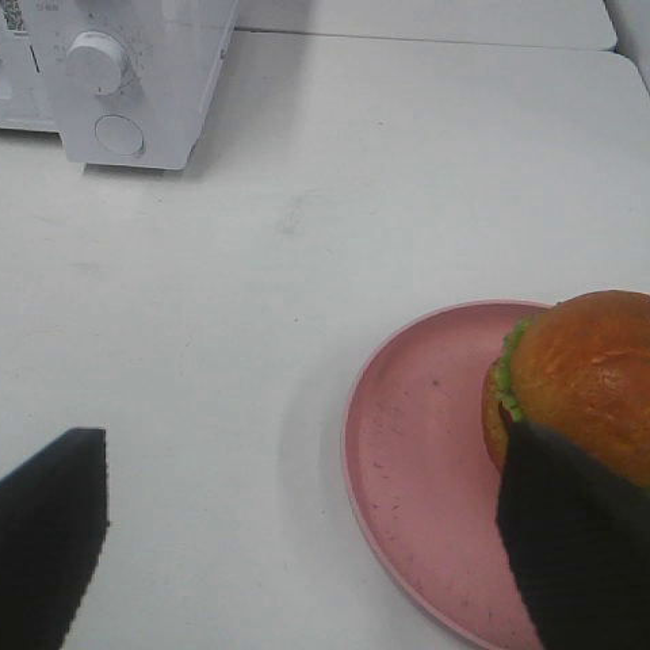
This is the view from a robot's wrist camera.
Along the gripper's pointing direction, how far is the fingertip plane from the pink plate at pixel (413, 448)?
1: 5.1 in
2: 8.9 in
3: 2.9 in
2
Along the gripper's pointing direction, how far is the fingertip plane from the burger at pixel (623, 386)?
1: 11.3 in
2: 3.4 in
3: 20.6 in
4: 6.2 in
4
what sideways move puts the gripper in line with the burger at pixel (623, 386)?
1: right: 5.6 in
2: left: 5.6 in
1
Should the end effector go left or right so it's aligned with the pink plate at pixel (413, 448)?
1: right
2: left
1
